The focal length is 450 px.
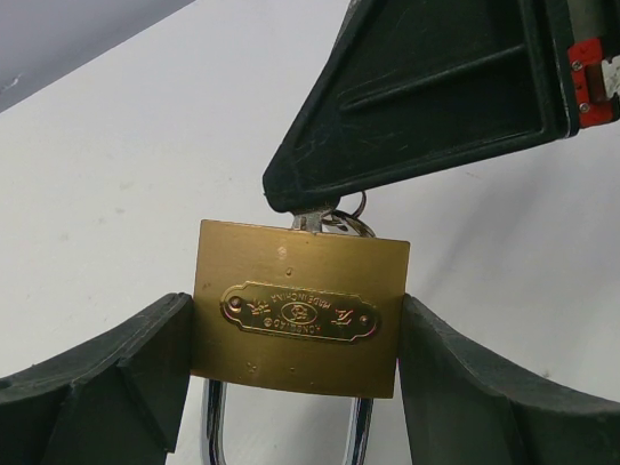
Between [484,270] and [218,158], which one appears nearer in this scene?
[484,270]

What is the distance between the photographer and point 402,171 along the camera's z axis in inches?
5.10

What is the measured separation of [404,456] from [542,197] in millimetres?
210

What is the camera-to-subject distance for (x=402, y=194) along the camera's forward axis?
341mm

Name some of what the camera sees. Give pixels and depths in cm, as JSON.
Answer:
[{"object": "key", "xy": [322, 217], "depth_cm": 14.4}, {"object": "brass padlock", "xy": [299, 318], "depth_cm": 13.4}]

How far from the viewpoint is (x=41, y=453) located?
0.062 m

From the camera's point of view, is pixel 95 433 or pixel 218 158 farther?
pixel 218 158

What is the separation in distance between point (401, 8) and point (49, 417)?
12.2 centimetres

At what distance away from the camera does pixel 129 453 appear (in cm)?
9.2

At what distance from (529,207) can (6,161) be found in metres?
0.474

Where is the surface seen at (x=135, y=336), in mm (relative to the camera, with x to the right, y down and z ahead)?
(-40, 24, 102)

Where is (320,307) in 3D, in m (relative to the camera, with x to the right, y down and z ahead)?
(0.003, 0.023, 0.134)

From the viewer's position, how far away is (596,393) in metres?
0.226

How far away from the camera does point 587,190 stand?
0.320m

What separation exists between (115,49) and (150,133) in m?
0.215

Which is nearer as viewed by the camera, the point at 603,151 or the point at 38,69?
the point at 603,151

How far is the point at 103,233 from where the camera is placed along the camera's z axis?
1.159 ft

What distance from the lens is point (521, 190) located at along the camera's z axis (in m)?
0.329
